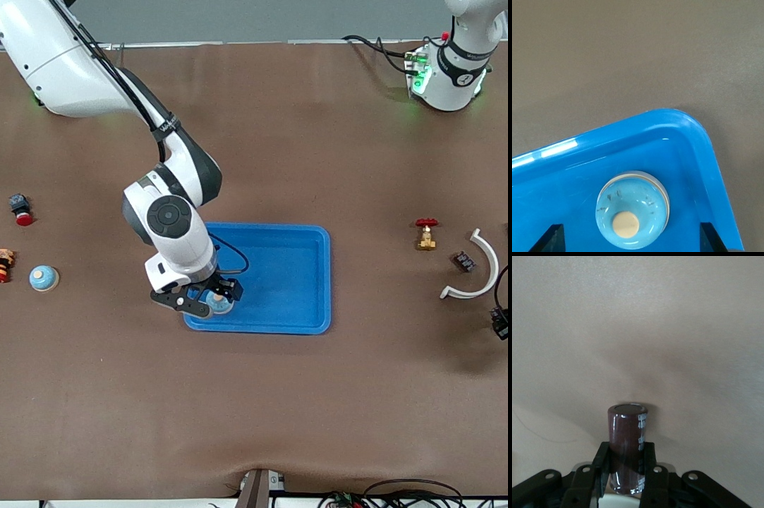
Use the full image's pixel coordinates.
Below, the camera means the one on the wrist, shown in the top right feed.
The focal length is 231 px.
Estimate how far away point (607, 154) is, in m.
0.206
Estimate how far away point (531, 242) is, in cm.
22.3
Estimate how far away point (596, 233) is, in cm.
21.6
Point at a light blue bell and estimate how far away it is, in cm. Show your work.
Location: (632, 210)
Edges: (604, 237), (660, 182)
Apparent size = sqrt((660 - 604)^2 + (237 - 182)^2) = 78 px
Physical size: about 6.2 cm
Distance = focal length * physical size / apparent size = 231 * 6.2 / 78 = 18.4 cm
